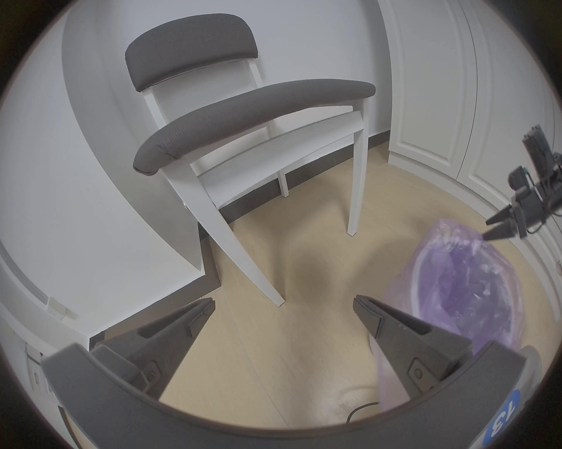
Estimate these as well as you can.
measured depth of the spot at pixel (301, 332) - 34 cm
depth of the spot at pixel (362, 267) - 41 cm
direct distance the spot at pixel (302, 357)–the spot at pixel (416, 203) - 71 cm
est. distance the spot at pixel (362, 267) to the spot at pixel (301, 332) - 26 cm
